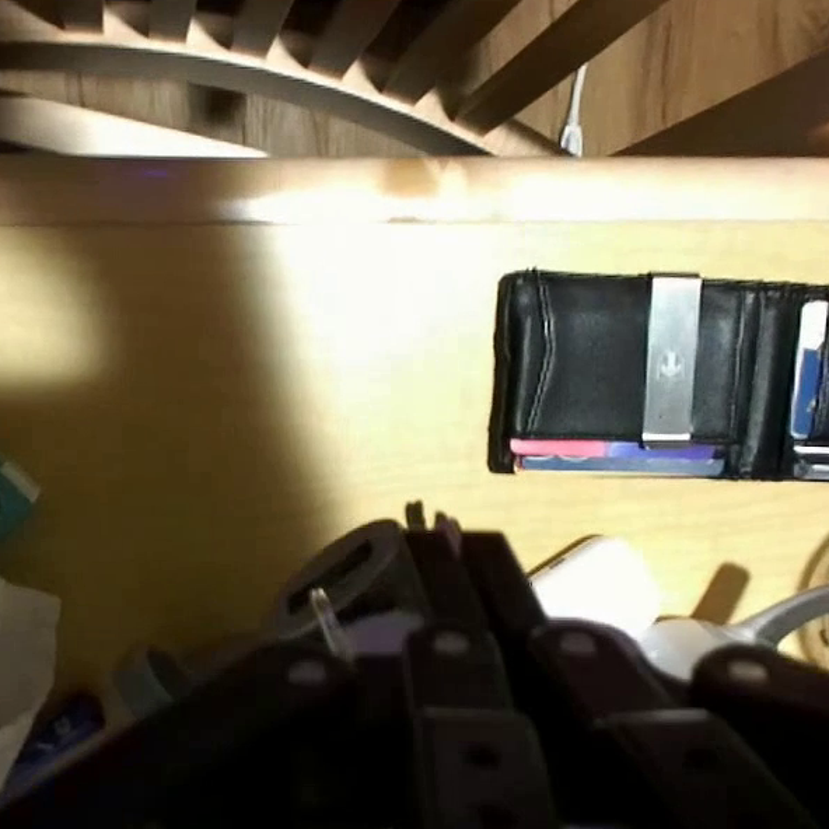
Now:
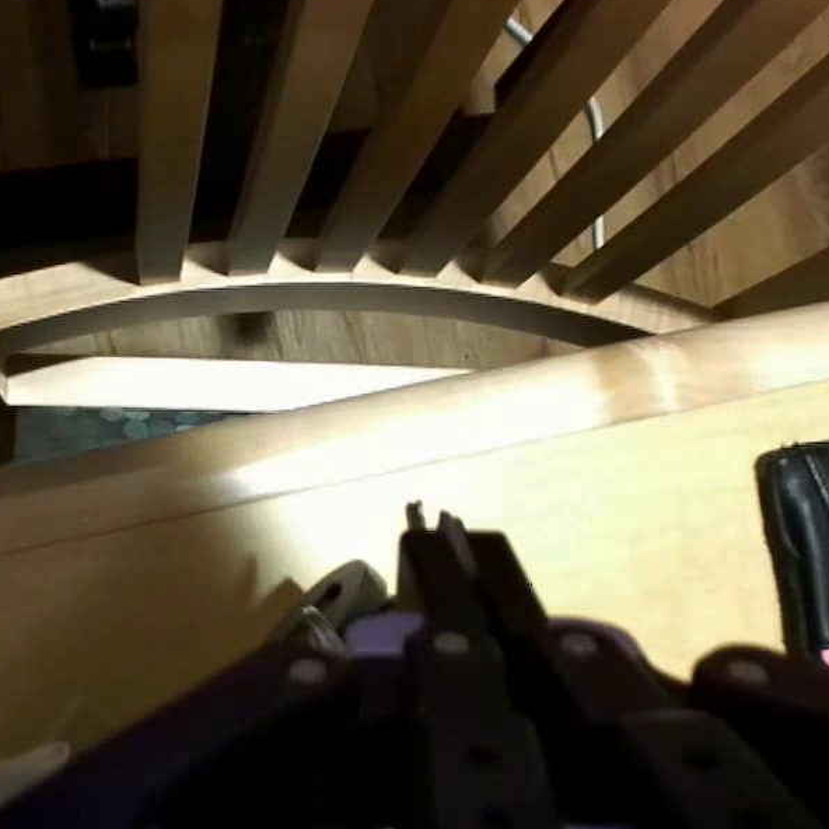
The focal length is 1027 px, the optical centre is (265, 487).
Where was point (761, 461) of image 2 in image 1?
[504, 278]
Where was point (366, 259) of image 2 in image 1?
[276, 48]
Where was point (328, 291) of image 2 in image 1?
[243, 73]
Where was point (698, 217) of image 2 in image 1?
[557, 66]
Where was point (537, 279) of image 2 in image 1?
[431, 99]
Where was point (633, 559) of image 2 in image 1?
[380, 337]
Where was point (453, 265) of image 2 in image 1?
[356, 70]
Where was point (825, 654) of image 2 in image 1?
[512, 443]
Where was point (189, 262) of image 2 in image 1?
[111, 16]
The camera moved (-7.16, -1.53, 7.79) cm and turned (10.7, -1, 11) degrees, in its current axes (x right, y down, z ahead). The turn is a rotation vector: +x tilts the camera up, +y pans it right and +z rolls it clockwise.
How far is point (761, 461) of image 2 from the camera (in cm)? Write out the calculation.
In image 1: (504, 278)
Lens distortion: small
With the camera's turn undone = (504, 278) rotated by (-10.7, 1, -11) degrees = (492, 429)
Disparity in x = 492 - 761 = -269 px
Pixels from centre = 492 - 265 = 227 px
Depth = (focal length · move right - pixels from centre · move ahead) / disparity = (1027 · (-7.16) - 227 · 7.79) / (-269) = (-7353.32 - 1768.33) / (-269) = -9121.65 / (-269) = 33.9 cm
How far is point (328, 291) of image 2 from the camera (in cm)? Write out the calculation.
In image 1: (243, 73)
Lens distortion: small
With the camera's turn undone = (243, 73) rotated by (-10.7, 1, -11) degrees = (205, 291)
Disparity in x = 205 - 328 = -123 px
Pixels from centre = 205 - 265 = -60 px
Depth = (focal length · move right - pixels from centre · move ahead) / disparity = (1027 · (-7.16) - (-60) · 7.79) / (-123) = (-7353.32 - (-467.4)) / (-123) = -6885.92 / (-123) = 56.0 cm
